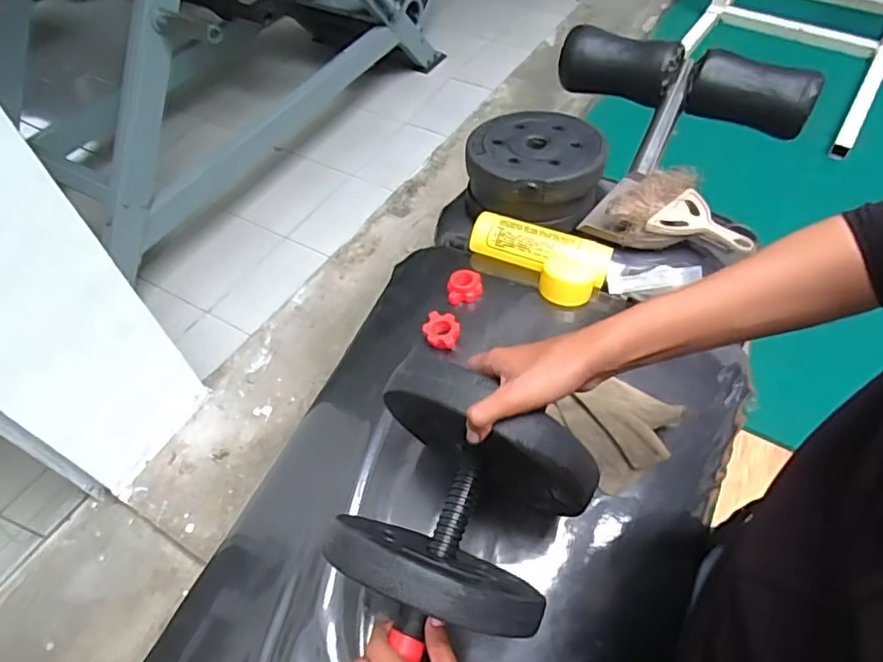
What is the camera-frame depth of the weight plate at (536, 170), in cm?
83.0
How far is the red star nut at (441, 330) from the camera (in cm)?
67.5
